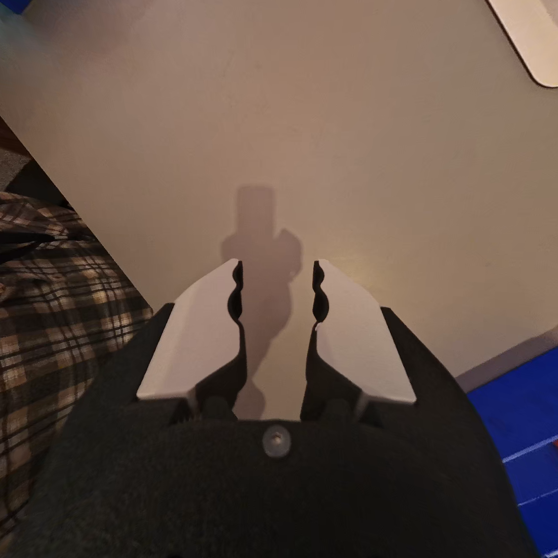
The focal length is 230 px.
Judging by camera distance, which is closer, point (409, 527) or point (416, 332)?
point (409, 527)

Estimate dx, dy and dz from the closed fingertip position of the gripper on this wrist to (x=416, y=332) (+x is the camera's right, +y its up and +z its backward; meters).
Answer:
(0.187, -0.082, -0.174)

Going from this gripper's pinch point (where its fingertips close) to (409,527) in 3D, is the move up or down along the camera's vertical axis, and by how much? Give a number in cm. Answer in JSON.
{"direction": "down", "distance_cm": 5.0}

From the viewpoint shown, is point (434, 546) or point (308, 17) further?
point (308, 17)

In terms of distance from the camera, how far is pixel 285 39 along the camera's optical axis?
28.5 cm

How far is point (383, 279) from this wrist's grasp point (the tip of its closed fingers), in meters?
0.220

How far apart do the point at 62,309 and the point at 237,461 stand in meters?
0.400

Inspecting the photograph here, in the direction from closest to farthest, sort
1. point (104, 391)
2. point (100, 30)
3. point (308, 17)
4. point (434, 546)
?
point (434, 546) < point (104, 391) < point (308, 17) < point (100, 30)

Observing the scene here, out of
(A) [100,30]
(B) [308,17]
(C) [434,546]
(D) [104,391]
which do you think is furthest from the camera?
(A) [100,30]

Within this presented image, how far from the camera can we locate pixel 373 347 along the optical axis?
76 millimetres

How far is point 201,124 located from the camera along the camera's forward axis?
1.019 feet

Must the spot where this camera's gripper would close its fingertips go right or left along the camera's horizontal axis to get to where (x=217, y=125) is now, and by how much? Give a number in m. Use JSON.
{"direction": "left", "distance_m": 0.080}

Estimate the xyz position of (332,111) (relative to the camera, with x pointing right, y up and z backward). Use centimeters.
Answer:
(6.7, 20.8, -29.1)

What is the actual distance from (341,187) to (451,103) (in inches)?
6.05

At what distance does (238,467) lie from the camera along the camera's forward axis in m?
0.045

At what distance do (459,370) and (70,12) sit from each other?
703 millimetres

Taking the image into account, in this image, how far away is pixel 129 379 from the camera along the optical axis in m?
0.064

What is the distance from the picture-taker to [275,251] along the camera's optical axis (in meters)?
0.324

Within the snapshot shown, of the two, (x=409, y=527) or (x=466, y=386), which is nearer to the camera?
(x=409, y=527)

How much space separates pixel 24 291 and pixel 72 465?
0.377 meters

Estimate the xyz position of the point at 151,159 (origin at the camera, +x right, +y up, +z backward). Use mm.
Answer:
(-176, 166, -324)

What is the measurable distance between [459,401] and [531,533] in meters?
0.484

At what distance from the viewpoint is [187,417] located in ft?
0.210

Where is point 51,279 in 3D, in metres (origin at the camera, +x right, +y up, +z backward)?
(-0.319, -0.001, -0.328)

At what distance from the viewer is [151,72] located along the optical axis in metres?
0.308

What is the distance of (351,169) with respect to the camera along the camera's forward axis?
0.298 meters

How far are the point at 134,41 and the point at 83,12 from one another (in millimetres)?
79
